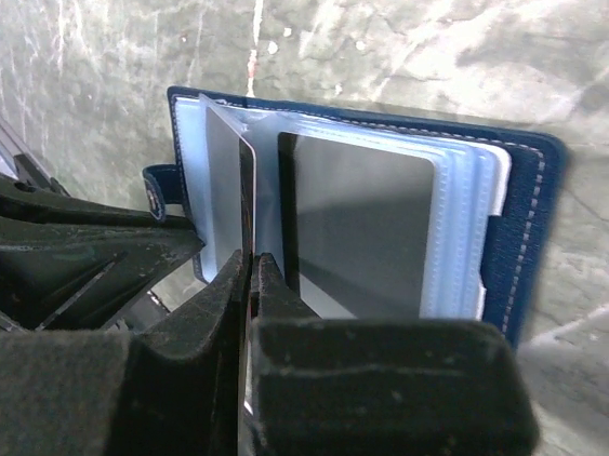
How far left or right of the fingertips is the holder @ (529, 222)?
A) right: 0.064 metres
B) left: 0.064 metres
A) right: 0.064 metres
